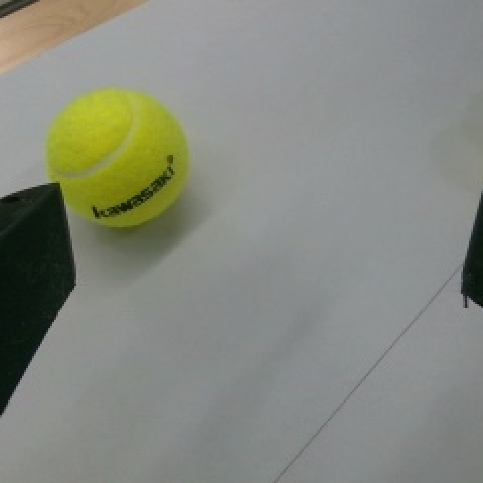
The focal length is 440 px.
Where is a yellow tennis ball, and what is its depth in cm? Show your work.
Position in the image: (115, 143)
Endpoints: (66, 106), (167, 207)
Span in the image = sqrt((167 - 66)^2 + (207 - 106)^2) = 143 px
Real span: about 6.2 cm
Distance = focal length * real span / span in the image = 440 * 6.2 / 143 = 19.1 cm
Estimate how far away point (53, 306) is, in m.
0.086
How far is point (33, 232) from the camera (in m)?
0.080
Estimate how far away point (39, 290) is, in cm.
8.1
